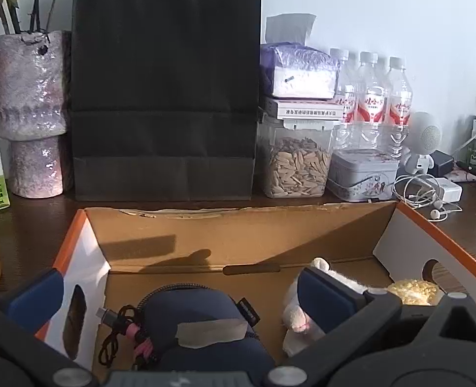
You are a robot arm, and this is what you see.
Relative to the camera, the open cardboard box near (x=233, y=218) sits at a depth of 13.5 inches.
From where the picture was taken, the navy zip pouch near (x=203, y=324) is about 8.5 inches away.
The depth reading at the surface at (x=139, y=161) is 19.3 inches.
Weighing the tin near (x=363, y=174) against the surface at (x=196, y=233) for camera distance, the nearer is the surface at (x=196, y=233).
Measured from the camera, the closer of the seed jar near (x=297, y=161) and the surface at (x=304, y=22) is the surface at (x=304, y=22).
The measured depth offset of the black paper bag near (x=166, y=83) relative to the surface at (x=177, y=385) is 15.9 inches.
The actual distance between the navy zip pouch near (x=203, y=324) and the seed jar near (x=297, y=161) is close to 13.9 inches.
